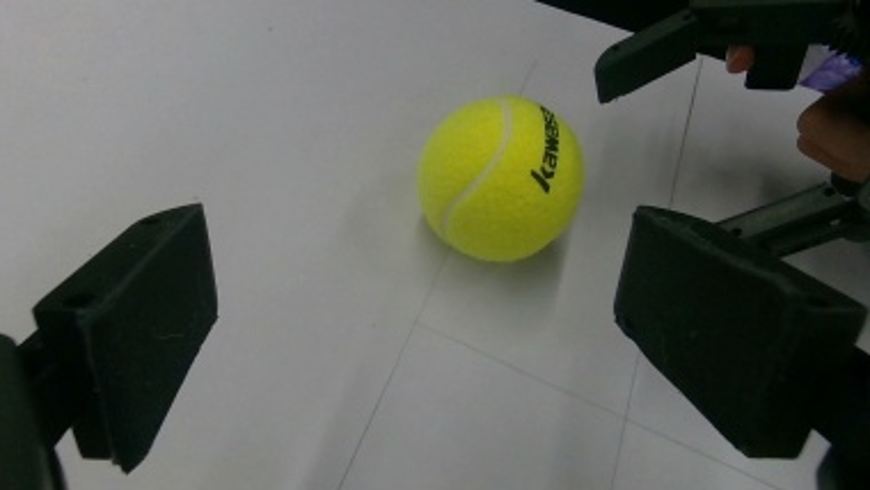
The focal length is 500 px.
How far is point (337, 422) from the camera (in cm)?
18.7
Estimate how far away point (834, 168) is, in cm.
20.6
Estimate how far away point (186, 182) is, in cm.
23.3
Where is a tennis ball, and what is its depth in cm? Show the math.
Location: (500, 166)
Endpoints: (420, 178), (582, 178)
Apparent size = 582 - 420 = 162 px
Physical size ~ 6.1 cm
Distance = focal length * physical size / apparent size = 500 * 6.1 / 162 = 18.8 cm
